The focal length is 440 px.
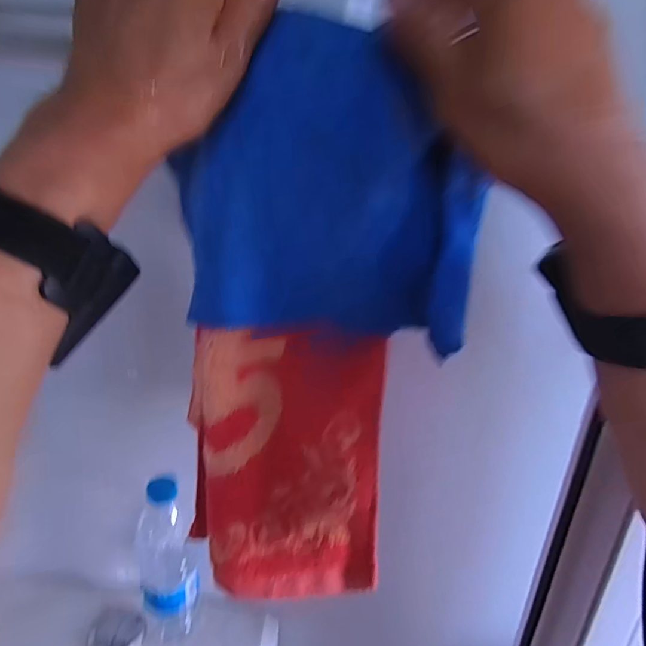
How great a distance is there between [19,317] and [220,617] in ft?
1.72

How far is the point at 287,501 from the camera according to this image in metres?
0.31

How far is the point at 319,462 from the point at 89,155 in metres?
0.22

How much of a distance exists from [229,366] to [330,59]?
0.592ft

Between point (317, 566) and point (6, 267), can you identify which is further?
point (317, 566)

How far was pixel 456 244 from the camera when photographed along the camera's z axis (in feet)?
0.82

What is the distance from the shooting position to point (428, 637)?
2.426 ft

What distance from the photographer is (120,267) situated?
0.23m

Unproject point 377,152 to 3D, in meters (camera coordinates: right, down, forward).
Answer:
(0.030, -0.093, 0.242)

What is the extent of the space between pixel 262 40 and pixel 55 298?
0.16m

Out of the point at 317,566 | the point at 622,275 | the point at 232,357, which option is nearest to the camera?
the point at 622,275

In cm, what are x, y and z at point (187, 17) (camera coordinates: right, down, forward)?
(-5.8, -13.0, 18.8)

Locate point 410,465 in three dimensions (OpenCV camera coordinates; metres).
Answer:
(0.152, 0.248, 0.776)

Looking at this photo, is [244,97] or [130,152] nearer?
[130,152]

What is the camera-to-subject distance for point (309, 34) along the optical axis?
0.23 m

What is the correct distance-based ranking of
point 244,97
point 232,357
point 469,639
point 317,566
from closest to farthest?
point 244,97 → point 232,357 → point 317,566 → point 469,639

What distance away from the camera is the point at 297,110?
0.23 meters

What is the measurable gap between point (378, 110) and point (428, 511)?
69.7cm

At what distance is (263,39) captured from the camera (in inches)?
8.81

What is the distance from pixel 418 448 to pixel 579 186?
655mm

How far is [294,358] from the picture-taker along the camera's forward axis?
30.7 centimetres

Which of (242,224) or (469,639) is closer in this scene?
(242,224)

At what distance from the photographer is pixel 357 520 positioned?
0.32 meters
